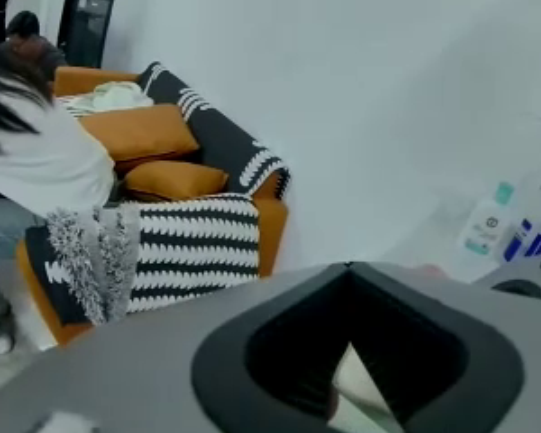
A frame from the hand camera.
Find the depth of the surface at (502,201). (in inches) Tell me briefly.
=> Looking through the camera, the surface at (502,201) is about 12.2in away.
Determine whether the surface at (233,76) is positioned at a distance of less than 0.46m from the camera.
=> No.
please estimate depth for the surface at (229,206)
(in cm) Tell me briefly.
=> The camera sees the surface at (229,206) at a depth of 73.0cm.
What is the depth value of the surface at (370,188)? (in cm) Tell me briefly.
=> Seen from the camera, the surface at (370,188) lies at a depth of 61.1cm.
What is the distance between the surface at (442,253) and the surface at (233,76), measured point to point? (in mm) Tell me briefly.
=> Going straight from the surface at (442,253) to the surface at (233,76) covers 960mm.
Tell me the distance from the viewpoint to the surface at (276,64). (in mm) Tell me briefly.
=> The range from the camera to the surface at (276,64) is 779mm.
